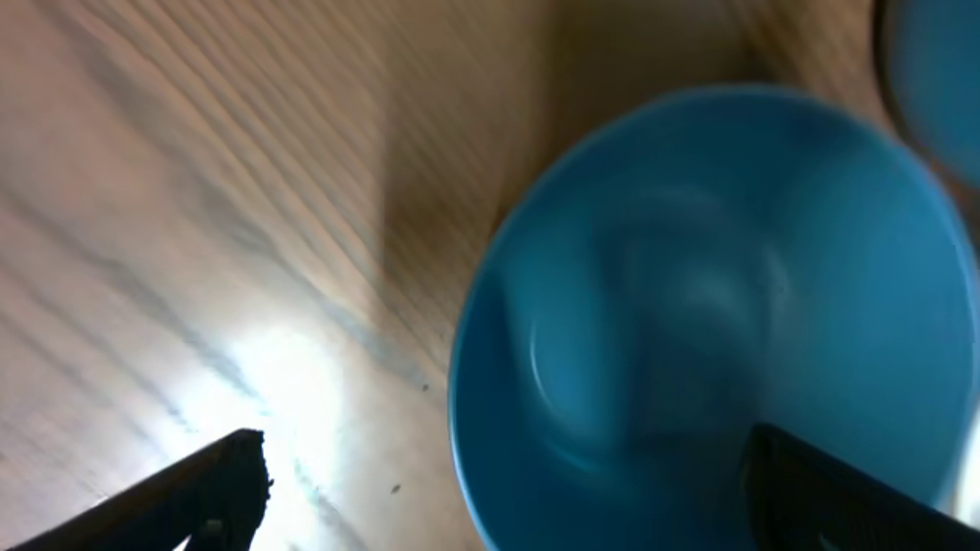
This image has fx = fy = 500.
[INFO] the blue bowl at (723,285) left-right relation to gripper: Right.
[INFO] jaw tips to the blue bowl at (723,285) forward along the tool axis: 11cm.
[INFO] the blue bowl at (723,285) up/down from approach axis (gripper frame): 2cm down.
